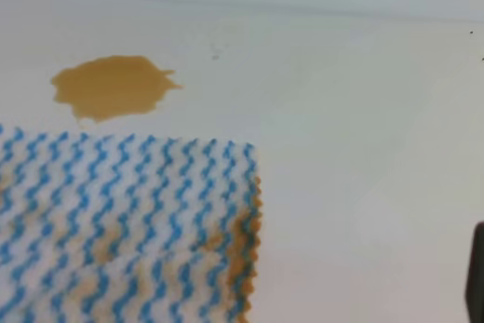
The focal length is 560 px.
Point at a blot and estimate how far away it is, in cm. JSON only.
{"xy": [112, 87], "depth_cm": 43.5}
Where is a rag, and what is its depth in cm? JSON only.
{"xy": [114, 230], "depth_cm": 31.8}
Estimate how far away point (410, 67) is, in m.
0.519
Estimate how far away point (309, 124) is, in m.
0.429
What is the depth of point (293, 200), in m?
0.361
